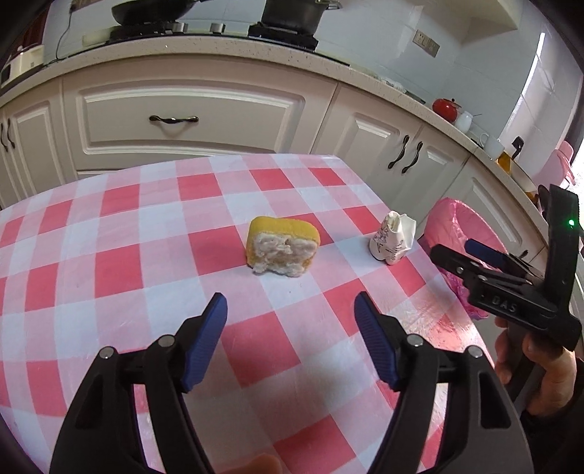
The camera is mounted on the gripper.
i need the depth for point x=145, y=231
0.217 m
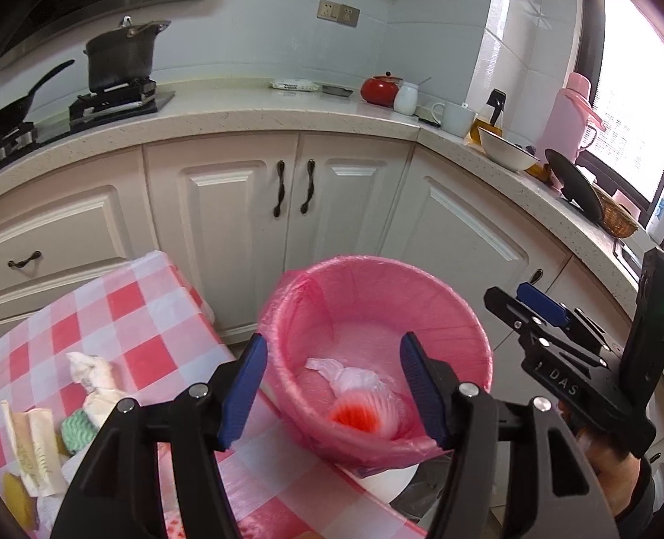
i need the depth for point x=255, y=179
0.490 m
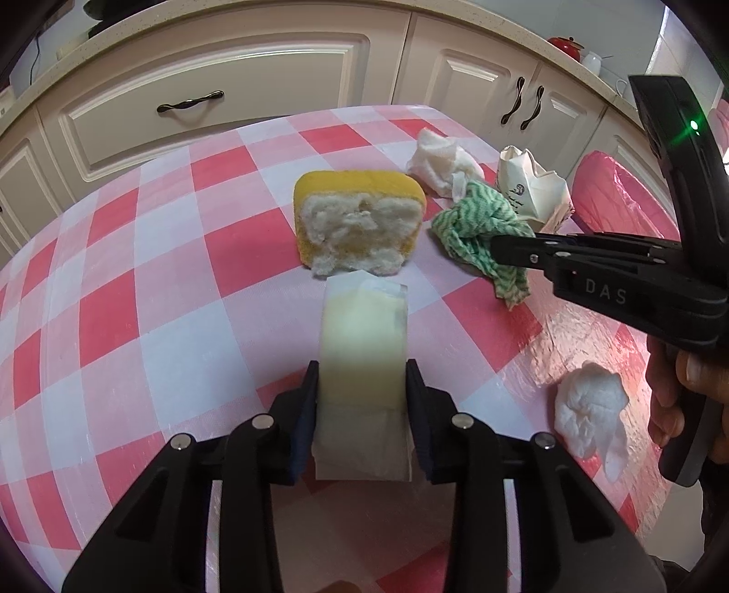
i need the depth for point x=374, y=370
0.106 m
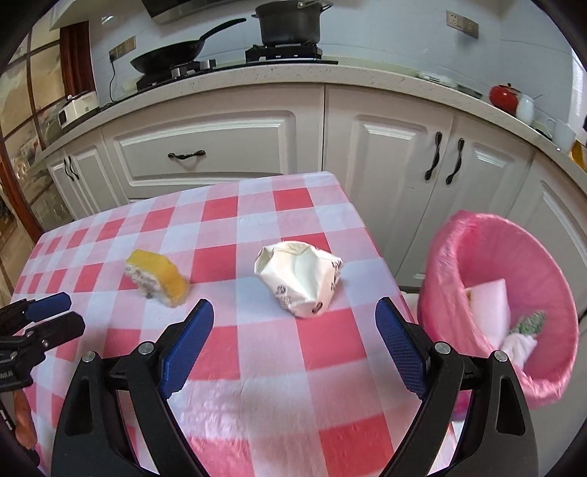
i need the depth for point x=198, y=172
0.583 m
